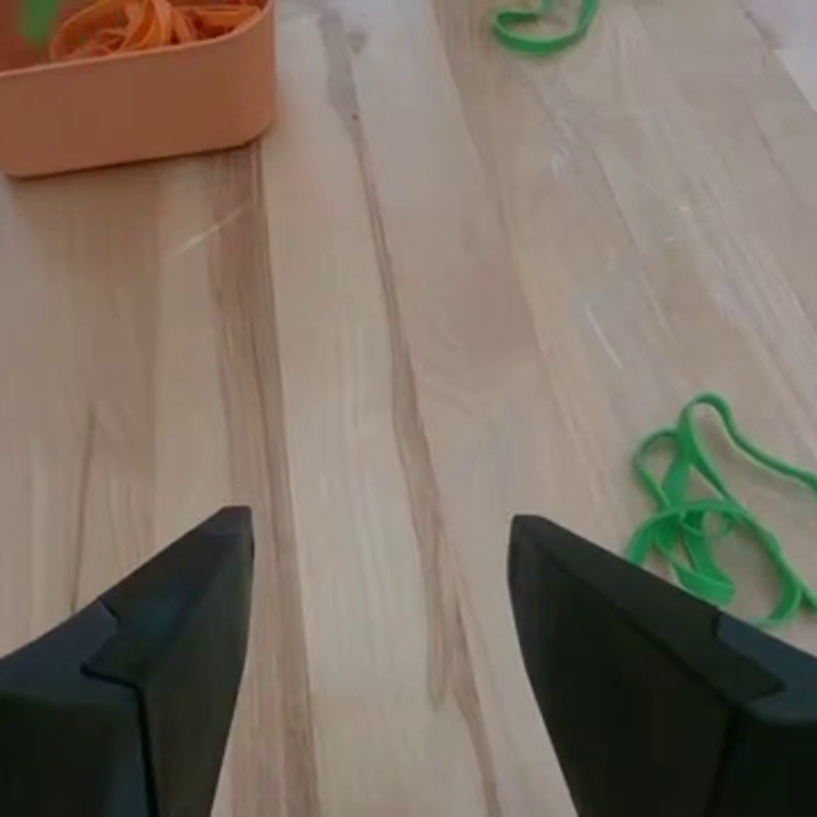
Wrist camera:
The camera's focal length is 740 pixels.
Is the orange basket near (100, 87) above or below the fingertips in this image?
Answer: Above.
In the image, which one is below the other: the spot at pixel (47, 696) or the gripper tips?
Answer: The spot at pixel (47, 696).
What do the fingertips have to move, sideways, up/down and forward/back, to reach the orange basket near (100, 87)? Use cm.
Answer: 9.7 cm left, then 7.4 cm up, then 22.2 cm forward.
